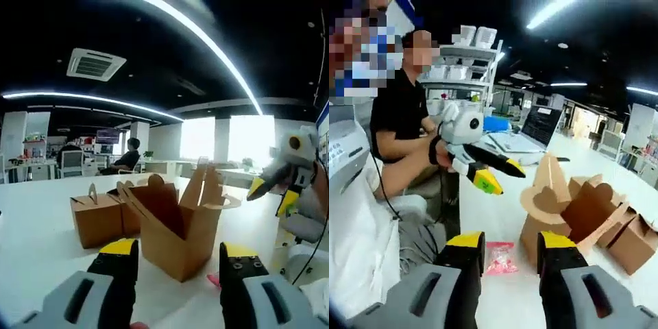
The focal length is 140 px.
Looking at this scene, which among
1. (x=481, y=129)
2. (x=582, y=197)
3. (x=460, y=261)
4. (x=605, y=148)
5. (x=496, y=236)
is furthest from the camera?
(x=605, y=148)

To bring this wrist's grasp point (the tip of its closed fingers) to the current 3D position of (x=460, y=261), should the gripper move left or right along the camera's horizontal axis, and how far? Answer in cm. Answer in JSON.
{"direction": "left", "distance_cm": 4.6}

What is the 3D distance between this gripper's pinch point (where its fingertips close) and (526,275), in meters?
0.137

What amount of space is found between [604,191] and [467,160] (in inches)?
9.43

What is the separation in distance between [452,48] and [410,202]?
2.267 meters

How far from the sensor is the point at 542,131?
0.802 meters

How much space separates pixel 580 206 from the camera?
222mm

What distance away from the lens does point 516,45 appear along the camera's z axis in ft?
8.986

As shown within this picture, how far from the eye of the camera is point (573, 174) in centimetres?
55.4

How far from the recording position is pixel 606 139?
2.107 m

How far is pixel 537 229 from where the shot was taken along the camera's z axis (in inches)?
7.50

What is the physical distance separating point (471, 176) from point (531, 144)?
666mm

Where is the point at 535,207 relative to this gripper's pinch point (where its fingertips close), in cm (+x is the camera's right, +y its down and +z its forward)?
(1.9, -0.7, 2.7)

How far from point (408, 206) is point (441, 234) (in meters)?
0.140

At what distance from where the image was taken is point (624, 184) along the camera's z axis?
1.714 ft

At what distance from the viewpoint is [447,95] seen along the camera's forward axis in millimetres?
3529

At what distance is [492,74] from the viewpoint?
72.04 inches

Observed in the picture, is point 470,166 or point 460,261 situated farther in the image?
point 470,166

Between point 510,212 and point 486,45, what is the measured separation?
244.8cm

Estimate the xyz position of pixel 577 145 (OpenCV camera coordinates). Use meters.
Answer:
(0.776, -0.180, 1.175)

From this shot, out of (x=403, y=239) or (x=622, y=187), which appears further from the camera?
(x=622, y=187)

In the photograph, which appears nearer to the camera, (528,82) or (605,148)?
(605,148)

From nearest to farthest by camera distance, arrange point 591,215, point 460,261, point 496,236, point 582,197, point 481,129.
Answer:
point 460,261
point 591,215
point 582,197
point 496,236
point 481,129

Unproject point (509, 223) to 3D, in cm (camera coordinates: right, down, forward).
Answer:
(3.2, 12.6, 29.1)

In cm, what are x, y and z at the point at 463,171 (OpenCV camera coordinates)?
(-5.0, 1.1, 23.6)

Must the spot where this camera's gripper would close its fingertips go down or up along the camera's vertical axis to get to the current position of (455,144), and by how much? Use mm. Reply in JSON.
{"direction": "up", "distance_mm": 94}

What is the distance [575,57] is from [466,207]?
4.014m
